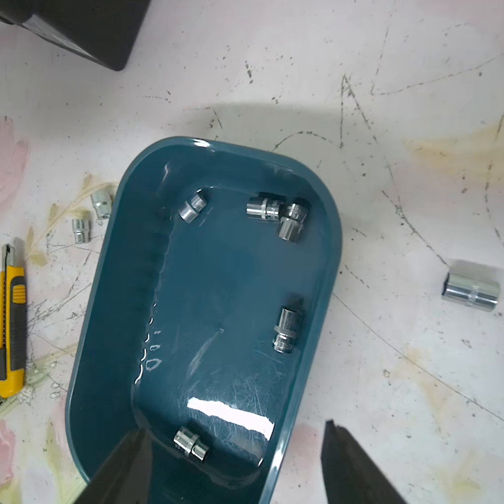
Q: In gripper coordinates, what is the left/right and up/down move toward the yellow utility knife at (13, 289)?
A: The in-plane displacement from the gripper axis to the yellow utility knife at (13, 289) amounts to 24.6 centimeters to the left and 10.3 centimeters down.
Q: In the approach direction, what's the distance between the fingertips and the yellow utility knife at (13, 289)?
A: In the gripper's forward direction, the gap from the tips to the yellow utility knife at (13, 289) measures 25.1 centimeters.
